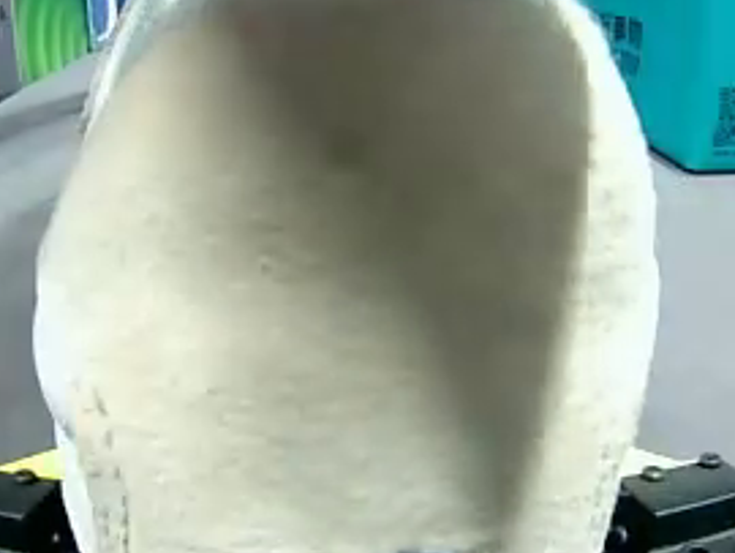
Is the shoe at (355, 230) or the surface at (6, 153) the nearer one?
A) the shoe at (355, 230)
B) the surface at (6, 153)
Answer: A
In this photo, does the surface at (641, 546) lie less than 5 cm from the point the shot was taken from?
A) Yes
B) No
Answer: B
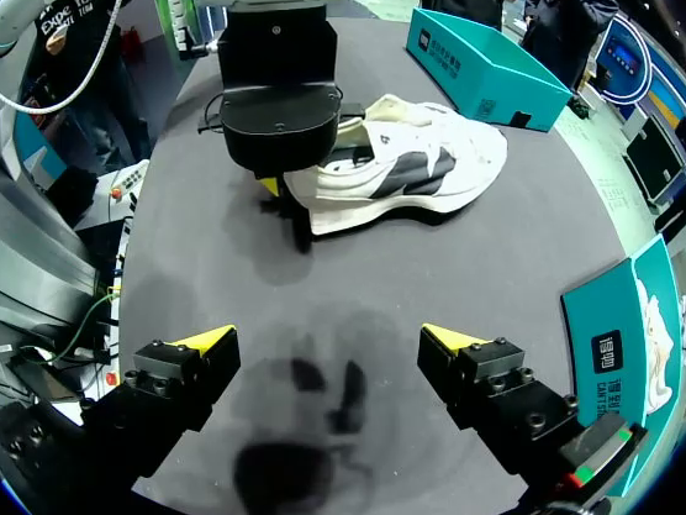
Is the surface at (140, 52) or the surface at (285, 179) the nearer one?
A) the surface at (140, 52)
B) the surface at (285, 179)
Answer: B
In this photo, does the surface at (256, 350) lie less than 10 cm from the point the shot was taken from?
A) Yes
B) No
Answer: B
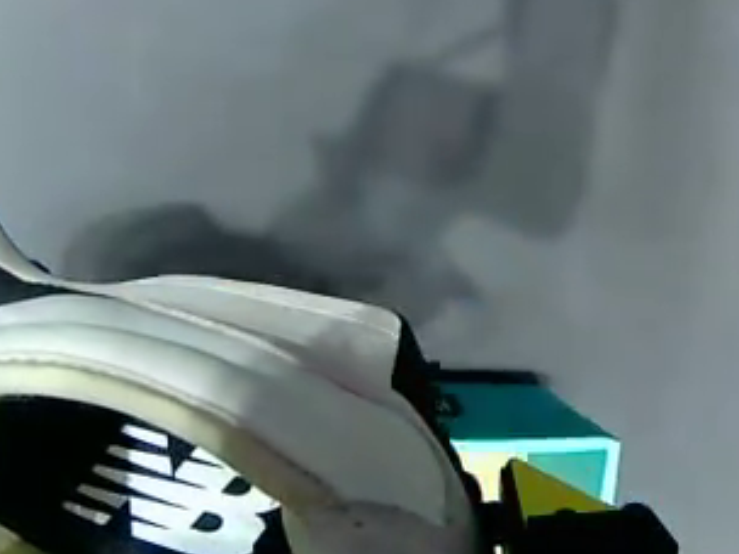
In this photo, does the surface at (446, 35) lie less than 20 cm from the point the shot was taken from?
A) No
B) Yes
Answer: A
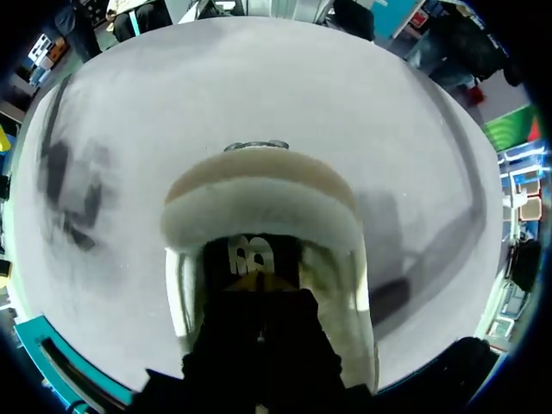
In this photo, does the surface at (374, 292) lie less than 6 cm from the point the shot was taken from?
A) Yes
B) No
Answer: B
